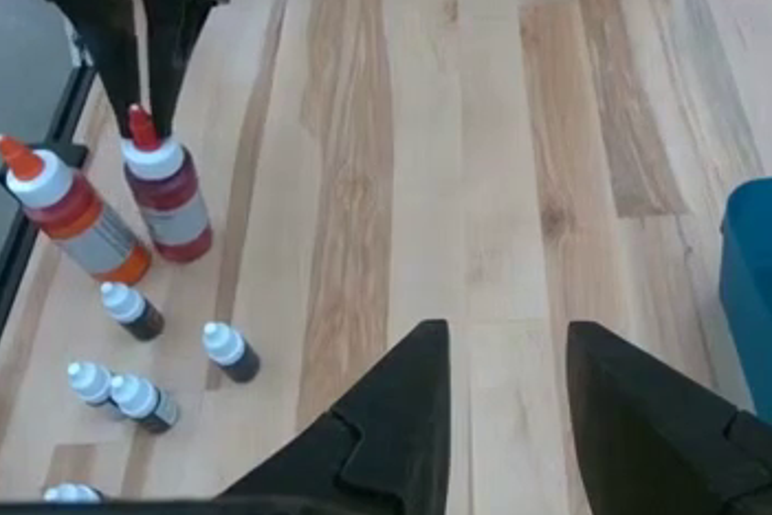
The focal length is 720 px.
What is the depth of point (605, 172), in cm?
42.6
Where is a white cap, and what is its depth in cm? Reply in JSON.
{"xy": [122, 298], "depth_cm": 37.4}
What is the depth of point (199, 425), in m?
0.370
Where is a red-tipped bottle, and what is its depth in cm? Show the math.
Pixel: (161, 174)
Opposite edges: (133, 195), (194, 170)
Size in the image = √((194 − 133)² + (195 − 170)²) = 66 px
Actual size ≈ 3.4 cm
Distance from the camera = focal length × actual size / size in the image = 720 × 3.4 / 66 = 37.1 cm
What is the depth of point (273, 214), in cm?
44.1
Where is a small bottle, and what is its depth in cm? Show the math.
Pixel: (58, 199)
Opposite edges: (45, 231), (92, 185)
Size in the image = √((92 − 45)² + (231 − 185)²) = 66 px
Actual size ≈ 3.3 cm
Distance from the camera = focal length × actual size / size in the image = 720 × 3.3 / 66 = 36.0 cm
